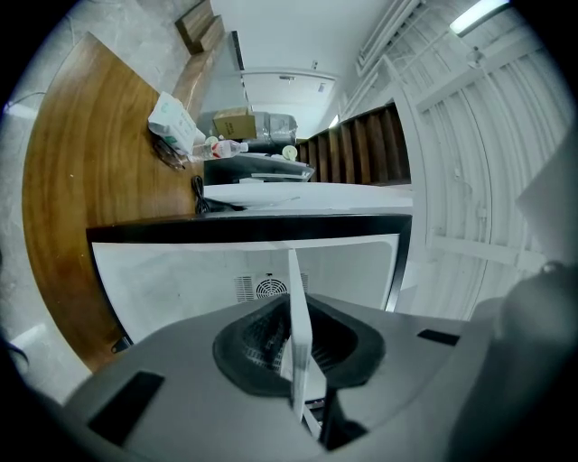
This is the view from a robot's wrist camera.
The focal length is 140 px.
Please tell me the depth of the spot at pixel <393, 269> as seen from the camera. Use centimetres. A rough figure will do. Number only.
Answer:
13
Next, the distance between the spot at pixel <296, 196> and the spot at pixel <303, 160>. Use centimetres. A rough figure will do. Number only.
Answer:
199
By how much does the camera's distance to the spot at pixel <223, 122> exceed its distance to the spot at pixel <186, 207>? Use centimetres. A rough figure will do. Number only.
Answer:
87
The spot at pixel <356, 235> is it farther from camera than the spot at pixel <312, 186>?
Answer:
no
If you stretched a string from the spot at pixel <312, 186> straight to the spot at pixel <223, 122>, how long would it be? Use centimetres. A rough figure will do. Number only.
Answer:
135
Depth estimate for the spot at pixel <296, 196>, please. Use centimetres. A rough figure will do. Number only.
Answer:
137
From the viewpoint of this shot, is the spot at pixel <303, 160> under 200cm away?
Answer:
no
